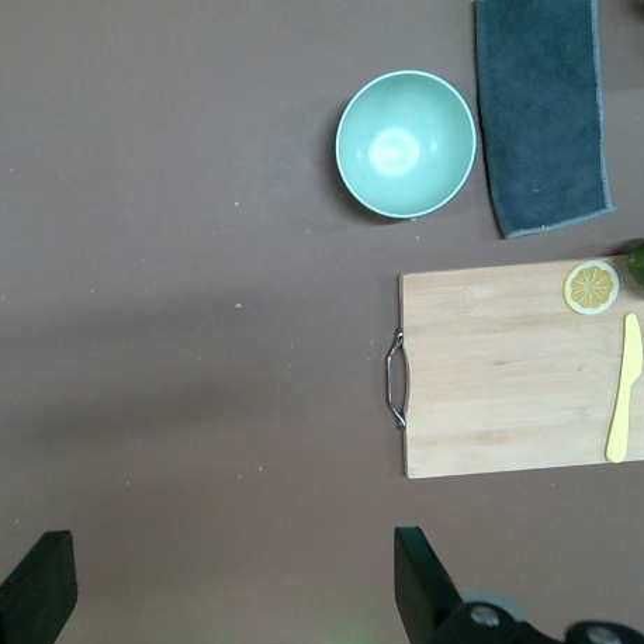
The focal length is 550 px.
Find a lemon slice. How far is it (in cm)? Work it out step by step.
Pixel: (592, 284)
Edge pixels: (564, 287), (619, 287)
Apparent size = 619 - 564 = 55 px
Real size: about 6.0 cm
Distance from the camera = focal length * real size / apparent size = 550 * 6.0 / 55 = 60.0 cm
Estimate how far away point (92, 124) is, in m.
0.556
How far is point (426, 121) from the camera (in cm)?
54.0
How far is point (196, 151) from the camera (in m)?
0.562
